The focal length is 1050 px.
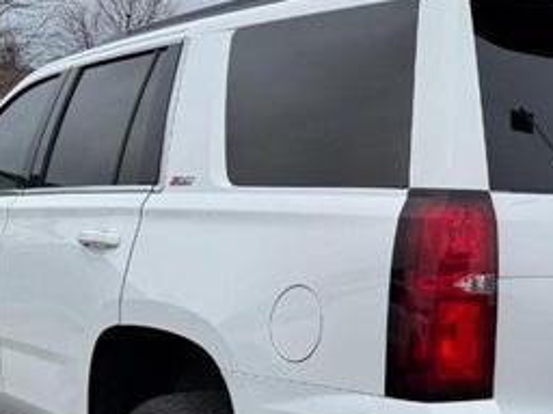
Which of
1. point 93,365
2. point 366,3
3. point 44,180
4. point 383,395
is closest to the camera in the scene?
point 383,395

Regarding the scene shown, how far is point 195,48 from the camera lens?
10.8ft

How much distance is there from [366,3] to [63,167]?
1.63 m

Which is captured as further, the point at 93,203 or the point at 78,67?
the point at 78,67

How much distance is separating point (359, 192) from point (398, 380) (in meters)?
0.47

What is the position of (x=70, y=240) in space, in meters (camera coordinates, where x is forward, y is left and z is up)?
(3.55, 0.68, -0.11)

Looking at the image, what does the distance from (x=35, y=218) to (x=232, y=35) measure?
3.76ft

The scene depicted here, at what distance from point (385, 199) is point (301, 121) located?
48 centimetres

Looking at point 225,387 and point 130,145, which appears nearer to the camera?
point 225,387

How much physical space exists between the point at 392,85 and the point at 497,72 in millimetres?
252

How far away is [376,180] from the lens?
96.6 inches

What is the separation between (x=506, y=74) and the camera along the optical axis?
8.21ft

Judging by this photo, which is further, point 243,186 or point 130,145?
point 130,145

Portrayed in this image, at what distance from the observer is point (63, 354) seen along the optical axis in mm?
3522

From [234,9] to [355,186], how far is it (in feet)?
3.23

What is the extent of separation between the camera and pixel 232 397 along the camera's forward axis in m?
2.64

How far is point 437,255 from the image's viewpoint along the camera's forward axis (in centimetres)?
224

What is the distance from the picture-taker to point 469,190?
2294mm

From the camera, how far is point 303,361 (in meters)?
2.43

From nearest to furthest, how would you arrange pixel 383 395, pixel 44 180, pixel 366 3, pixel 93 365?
1. pixel 383 395
2. pixel 366 3
3. pixel 93 365
4. pixel 44 180

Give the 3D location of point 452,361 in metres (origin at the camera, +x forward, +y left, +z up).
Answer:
(2.21, -0.38, -0.33)

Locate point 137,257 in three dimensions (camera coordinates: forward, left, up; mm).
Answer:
(3124, 405, -151)

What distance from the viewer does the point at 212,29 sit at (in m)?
3.27
